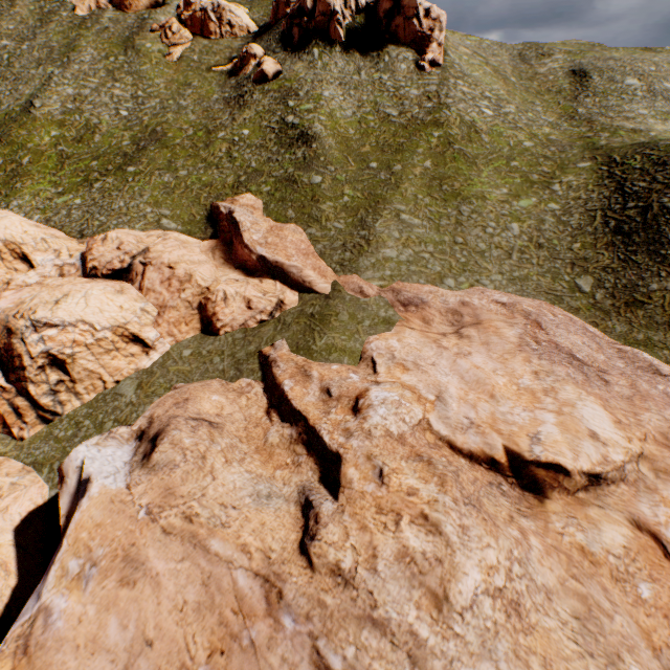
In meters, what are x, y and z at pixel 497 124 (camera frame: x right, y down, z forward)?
(19.41, -25.15, 39.94)

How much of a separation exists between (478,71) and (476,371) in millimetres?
49673

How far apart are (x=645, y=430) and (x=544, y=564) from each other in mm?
9908

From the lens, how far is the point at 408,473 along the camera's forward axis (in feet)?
50.2

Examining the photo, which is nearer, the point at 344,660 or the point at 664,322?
the point at 344,660

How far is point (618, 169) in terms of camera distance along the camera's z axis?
30.7m

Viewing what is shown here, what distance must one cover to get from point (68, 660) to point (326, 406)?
45.7 ft

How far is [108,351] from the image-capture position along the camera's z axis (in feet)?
81.7

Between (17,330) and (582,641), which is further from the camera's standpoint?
(17,330)

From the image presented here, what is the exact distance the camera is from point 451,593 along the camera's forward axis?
11836 millimetres

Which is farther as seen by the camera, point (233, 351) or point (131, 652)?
point (233, 351)

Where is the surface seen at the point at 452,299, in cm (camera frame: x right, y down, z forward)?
(890, -265, 2533)

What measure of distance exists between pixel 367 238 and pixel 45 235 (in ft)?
102

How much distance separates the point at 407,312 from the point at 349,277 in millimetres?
5709

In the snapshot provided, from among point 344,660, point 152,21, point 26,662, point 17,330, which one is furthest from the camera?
point 152,21

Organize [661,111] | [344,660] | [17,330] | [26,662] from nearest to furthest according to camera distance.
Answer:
[344,660]
[26,662]
[17,330]
[661,111]

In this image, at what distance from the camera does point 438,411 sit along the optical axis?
1892 cm

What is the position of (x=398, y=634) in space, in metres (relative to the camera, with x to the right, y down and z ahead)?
(2.11, 9.97, 11.14)

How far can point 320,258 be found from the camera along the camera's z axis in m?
29.9

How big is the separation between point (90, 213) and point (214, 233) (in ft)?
48.9

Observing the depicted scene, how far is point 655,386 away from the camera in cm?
1973

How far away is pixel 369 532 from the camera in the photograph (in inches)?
528

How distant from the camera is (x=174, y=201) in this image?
123ft
